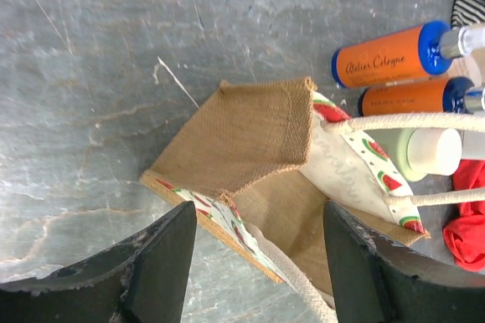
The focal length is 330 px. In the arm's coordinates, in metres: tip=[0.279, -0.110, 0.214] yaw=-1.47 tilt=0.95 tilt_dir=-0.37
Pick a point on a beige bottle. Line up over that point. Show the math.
Beige bottle: at (484, 65)
Where the gripper would land: (203, 191)
Offset right in the picture ≈ 0.349 m
Offset up in the picture ≈ 0.120 m
Picture right, in the arm's axes = (cos(yaw), sin(yaw)) = (cos(-1.47), sin(-1.47)) = (0.101, -0.995)
Picture up, in the arm's axes = (-sin(yaw), cos(yaw)) = (0.995, 0.101)
Move = offset right * picture right + offset up * picture up = 0.349 * (0.101, -0.995) + 0.120 * (0.995, 0.101) = (0.155, -0.335) m
New position = tip + move = (0.279, -0.110) + (0.155, -0.335) = (0.434, -0.445) m
Length of the move = sqrt(0.155^2 + (-0.335)^2) = 0.369 m
Lined up before moving (within 0.02 m)? 0.369 >= 0.02, so no
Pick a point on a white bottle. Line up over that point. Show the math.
White bottle: at (480, 146)
Where the gripper would land: (203, 191)
Offset right in the picture ≈ 0.364 m
Offset up in the picture ≈ 0.025 m
Picture right, in the arm's axes = (cos(yaw), sin(yaw)) = (cos(-1.47), sin(-1.47)) = (0.101, -0.995)
Picture up, in the arm's axes = (-sin(yaw), cos(yaw)) = (0.995, 0.101)
Move = offset right * picture right + offset up * picture up = 0.364 * (0.101, -0.995) + 0.025 * (0.995, 0.101) = (0.062, -0.360) m
New position = tip + move = (0.279, -0.110) + (0.062, -0.360) = (0.341, -0.470) m
Length of the move = sqrt(0.062^2 + (-0.360)^2) = 0.365 m
Lined up before moving (within 0.02 m)? 0.365 >= 0.02, so no
